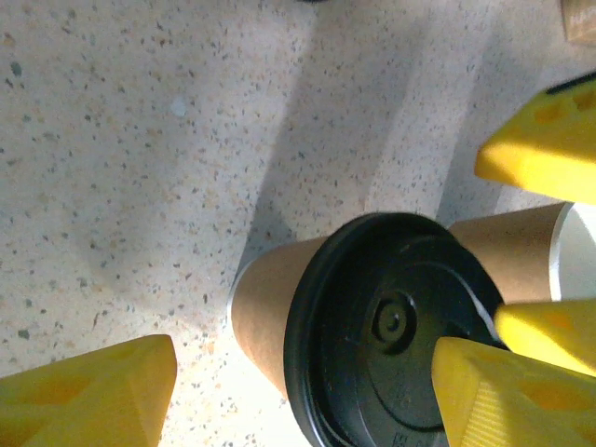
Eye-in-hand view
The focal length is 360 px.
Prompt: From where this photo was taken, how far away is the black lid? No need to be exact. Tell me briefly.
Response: Estimated at 11 centimeters.

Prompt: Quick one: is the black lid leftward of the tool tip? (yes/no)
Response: no

